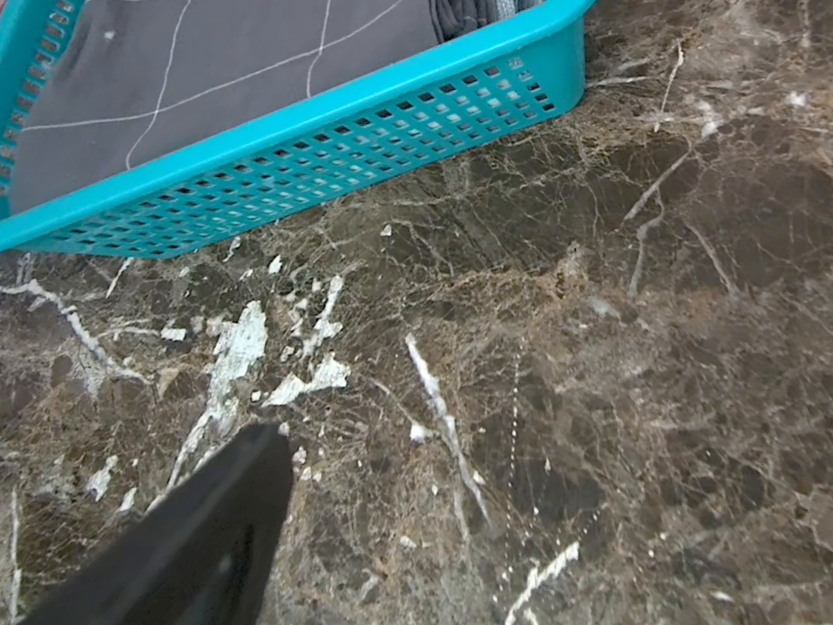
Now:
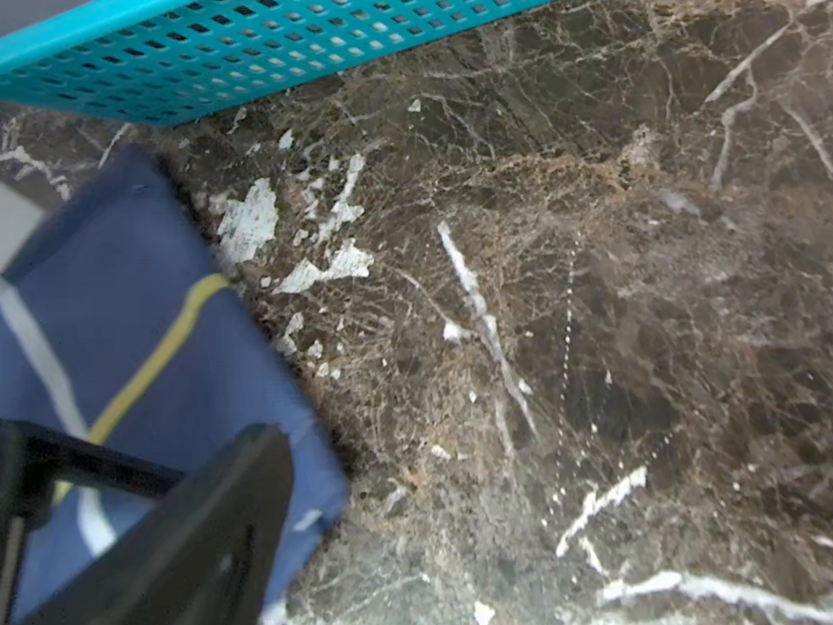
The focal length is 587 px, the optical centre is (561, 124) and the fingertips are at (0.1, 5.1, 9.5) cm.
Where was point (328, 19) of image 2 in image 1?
[311, 167]
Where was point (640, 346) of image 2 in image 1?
[573, 435]
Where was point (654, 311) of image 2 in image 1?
[584, 404]
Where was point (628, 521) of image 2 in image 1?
[564, 591]
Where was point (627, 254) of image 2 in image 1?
[562, 355]
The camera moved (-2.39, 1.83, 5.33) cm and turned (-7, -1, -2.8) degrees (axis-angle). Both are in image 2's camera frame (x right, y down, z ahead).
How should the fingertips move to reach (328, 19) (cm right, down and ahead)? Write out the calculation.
Same point in image 1: (311, 167)
Lens distortion: small, but non-square pixels can throw off triangulation
Estimated depth: about 24.0 cm
Right of the camera: about -9.6 cm
Down from the camera: about -4.0 cm
From the fingertips = (right, down, depth) - fingertips = (-9.6, -4.0, 24.0) - (0.1, 5.1, 9.5) = (-9.7, -9.1, 14.5) cm
Between the fingers? no
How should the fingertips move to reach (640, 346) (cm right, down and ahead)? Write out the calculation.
Same point in image 1: (573, 435)
Lens distortion: small
Without the rotation = (573, 435) rotated by (7, 1, 2.8) degrees = (570, 349)
Shift in x = 570 - 640 = -70 px
Pixels from centre = 570 - 561 = 9 px
Depth = (focal length * move right - pixels from centre * move ahead) / shift = (587 * (-2.39) - 9 * 5.33) / (-70) = (-1402.93 - 47.97) / (-70) = -1450.9 / (-70) = 20.7 cm
Right of the camera: about 2.8 cm
Down from the camera: about 7.3 cm
From the fingertips = (right, down, depth) - fingertips = (2.8, 7.3, 20.7) - (0.1, 5.1, 9.5) = (2.7, 2.2, 11.2) cm
Between the fingers? no
